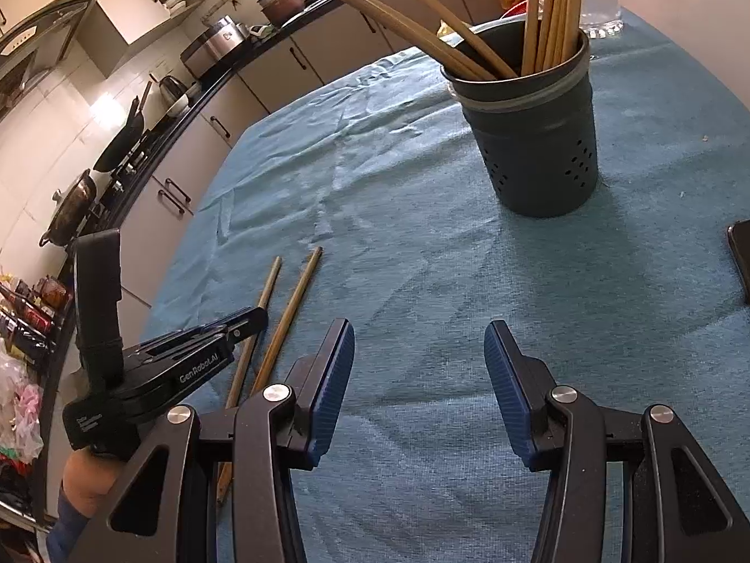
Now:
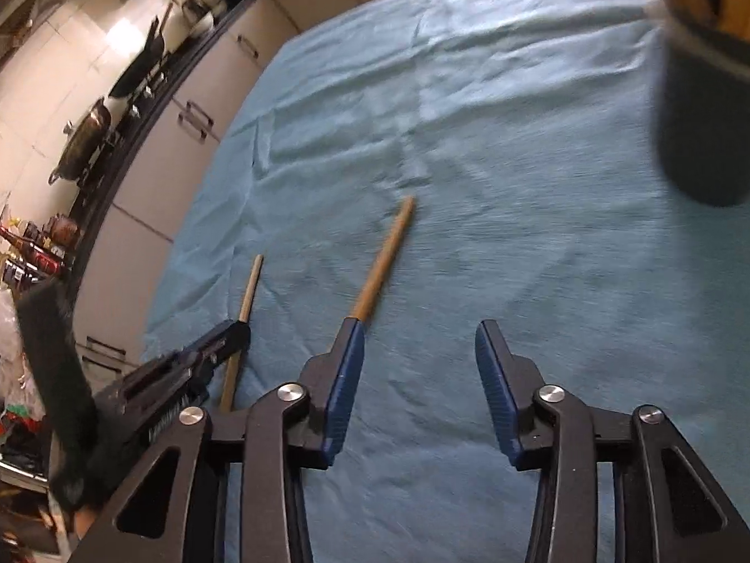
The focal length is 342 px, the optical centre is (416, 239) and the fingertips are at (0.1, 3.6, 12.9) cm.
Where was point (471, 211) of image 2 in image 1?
[357, 253]
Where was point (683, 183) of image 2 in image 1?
[510, 206]
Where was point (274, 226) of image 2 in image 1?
[231, 278]
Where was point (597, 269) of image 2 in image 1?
[439, 281]
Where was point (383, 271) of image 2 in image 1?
[297, 301]
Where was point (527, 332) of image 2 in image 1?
[387, 332]
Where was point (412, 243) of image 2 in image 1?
[318, 280]
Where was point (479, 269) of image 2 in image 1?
[360, 292]
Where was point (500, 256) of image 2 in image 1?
[374, 281]
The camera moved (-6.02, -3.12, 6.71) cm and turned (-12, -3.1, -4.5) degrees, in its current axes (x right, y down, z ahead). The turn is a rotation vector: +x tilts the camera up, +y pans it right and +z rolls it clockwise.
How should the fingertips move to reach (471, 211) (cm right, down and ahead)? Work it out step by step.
Match in image 1: (357, 253)
Lens distortion: small
With the camera's turn undone = (357, 253) rotated by (12, 3.1, 4.5) degrees = (377, 177)
Parallax in x = 377 − 471 = -94 px
Pixels from centre = 377 − 416 = -39 px
Depth = (focal length × move right − pixels from centre × move ahead) / parallax = (342 × (-6.02) − (-39) × 6.71) / (-94) = (-2058.84 − (-261.69)) / (-94) = -1797.15 / (-94) = 19.1 cm
Right of the camera = (x − centre x) × depth / focal length = (471 − 416) × 19.1 / 342 = 3.1 cm
Down from the camera = (y − centre y) × depth / focal length = (211 − 239) × 19.1 / 342 = -1.6 cm
Offset = (right, down, depth) − fingertips = (3.1, -1.6, 19.1) − (0.1, 3.6, 12.9) = (3.0, -5.2, 6.2) cm
Between the fingers? no
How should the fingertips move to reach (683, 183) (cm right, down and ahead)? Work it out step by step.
Match in image 1: (510, 206)
Lens distortion: too large to triangulate
Depth by eye ≈ 13.4 cm
Right of the camera ≈ 13.7 cm
Down from the camera ≈ -2.9 cm
Offset = (right, down, depth) − fingertips = (13.7, -2.9, 13.4) − (0.1, 3.6, 12.9) = (13.6, -6.5, 0.5) cm
Between the fingers? no
